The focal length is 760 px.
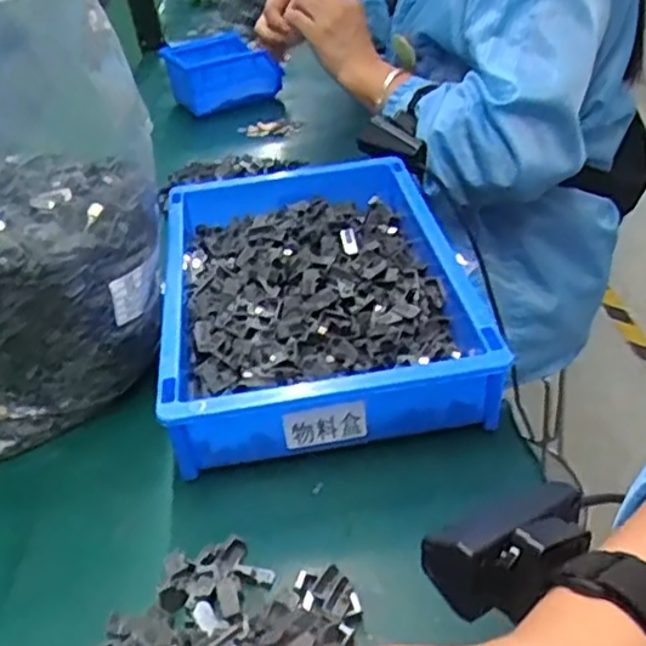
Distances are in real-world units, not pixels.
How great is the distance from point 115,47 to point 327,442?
0.989ft

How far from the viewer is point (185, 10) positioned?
1.685 meters

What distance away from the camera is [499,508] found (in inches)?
18.22

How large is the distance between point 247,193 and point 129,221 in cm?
20.7

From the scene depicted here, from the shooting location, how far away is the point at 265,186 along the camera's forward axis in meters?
0.684

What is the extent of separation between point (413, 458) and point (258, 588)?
13.0 centimetres

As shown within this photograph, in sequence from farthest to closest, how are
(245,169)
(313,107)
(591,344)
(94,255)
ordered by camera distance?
(591,344) → (313,107) → (245,169) → (94,255)

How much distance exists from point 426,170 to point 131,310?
0.349 meters

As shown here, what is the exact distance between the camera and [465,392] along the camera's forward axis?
457mm

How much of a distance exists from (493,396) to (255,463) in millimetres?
153

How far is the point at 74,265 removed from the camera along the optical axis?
44.8 cm

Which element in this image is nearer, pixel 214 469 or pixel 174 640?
pixel 174 640

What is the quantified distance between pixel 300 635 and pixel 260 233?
35.2 cm

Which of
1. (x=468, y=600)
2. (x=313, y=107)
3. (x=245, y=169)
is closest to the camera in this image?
(x=468, y=600)

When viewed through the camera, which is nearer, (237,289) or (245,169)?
(237,289)

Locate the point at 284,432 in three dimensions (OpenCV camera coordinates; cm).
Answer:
(-2.3, 6.7, 46.2)

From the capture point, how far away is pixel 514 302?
916 mm

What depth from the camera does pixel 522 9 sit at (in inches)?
25.60

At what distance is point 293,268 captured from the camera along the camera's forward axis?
1.883 ft

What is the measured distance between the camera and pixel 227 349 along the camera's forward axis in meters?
0.516

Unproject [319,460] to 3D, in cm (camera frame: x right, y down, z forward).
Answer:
(-0.2, 8.7, 47.6)

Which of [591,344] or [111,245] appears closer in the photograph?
[111,245]

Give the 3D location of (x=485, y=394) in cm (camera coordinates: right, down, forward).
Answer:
(9.8, 4.3, 45.6)
